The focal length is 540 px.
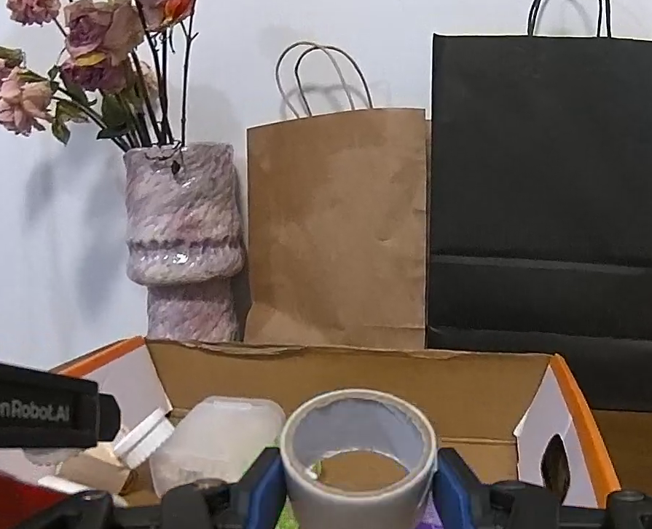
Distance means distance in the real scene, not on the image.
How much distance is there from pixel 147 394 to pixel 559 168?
0.390 meters

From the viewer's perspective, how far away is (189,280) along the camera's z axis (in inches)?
22.10

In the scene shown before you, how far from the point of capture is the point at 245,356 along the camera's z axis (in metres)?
0.417

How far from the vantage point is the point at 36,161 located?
78.8 cm

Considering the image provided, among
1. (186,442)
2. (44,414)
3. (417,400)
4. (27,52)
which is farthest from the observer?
(27,52)

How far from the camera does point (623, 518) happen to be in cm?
7.2

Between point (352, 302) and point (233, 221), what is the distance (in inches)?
6.48

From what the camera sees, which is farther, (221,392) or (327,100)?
(327,100)

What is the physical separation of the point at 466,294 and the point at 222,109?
0.385 metres

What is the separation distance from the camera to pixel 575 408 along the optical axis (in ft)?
0.858

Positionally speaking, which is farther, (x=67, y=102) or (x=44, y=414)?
(x=67, y=102)

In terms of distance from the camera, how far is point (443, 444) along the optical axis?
0.374 meters

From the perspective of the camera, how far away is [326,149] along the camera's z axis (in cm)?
55.2

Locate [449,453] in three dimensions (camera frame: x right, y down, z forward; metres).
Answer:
(0.032, 0.049, 0.131)

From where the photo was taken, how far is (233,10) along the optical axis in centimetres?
62.8

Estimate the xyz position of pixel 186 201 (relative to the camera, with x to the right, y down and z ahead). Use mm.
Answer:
(-145, -68, 554)

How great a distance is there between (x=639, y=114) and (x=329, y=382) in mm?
339

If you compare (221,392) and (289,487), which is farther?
(221,392)

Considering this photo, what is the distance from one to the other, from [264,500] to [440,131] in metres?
0.404

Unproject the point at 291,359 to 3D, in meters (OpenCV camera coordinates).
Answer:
(-0.026, 0.071, 0.406)

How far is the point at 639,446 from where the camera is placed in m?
0.346

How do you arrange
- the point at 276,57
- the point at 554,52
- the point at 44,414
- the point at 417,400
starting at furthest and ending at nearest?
the point at 276,57, the point at 554,52, the point at 417,400, the point at 44,414

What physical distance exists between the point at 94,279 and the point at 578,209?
664mm
